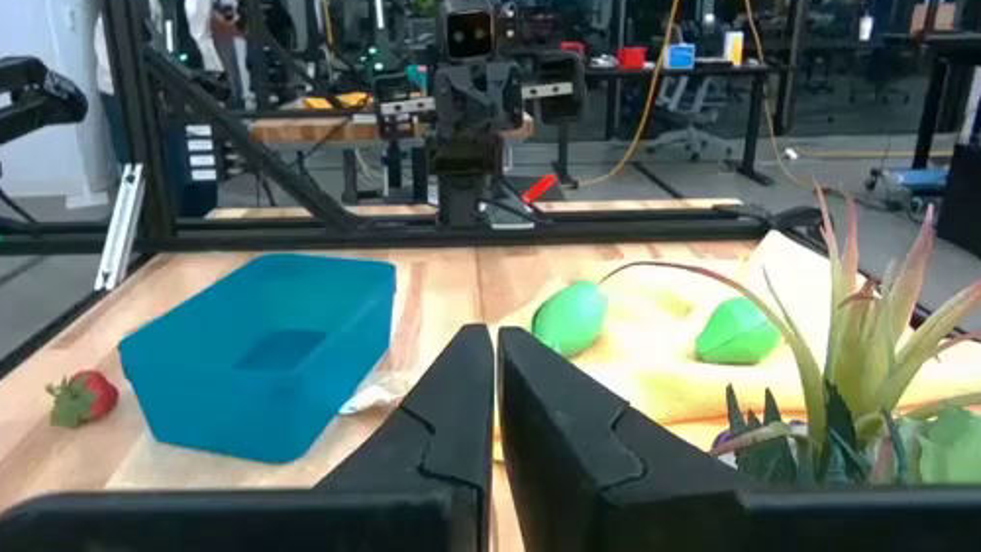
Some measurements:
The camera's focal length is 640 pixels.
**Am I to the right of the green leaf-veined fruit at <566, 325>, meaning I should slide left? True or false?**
False

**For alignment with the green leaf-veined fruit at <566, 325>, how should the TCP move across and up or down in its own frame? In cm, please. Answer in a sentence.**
The in-plane displacement from the gripper axis to the green leaf-veined fruit at <566, 325> amounts to 7.6 cm to the right and 16.9 cm down.

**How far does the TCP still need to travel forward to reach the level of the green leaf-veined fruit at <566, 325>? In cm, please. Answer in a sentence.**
The along-axis distance from the fingertips to the green leaf-veined fruit at <566, 325> works out to 33.0 cm.

